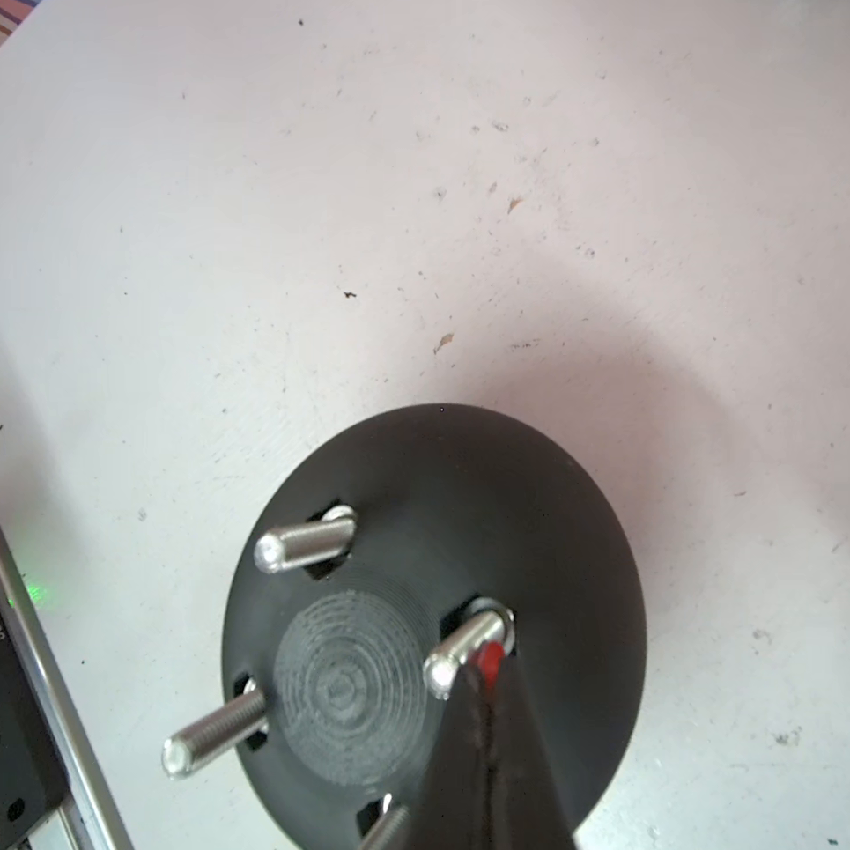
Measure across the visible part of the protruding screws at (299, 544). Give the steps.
Real span ≈ 2.3 cm
Opposite edges: (255, 561), (356, 524)
Span in the image = √((356 - 255)² + (561 - 524)²) = 108 px
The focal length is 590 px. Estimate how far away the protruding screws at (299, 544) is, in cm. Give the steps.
Distance from the camera = focal length × real span / span in the image = 590 × 2.3 / 108 = 12.6 cm
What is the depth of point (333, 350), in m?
0.268
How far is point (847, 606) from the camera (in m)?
0.204
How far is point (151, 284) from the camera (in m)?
0.301
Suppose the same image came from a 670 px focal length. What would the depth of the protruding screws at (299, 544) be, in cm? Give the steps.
Distance from the camera = focal length × real span / span in the image = 670 × 2.3 / 108 = 14.3 cm
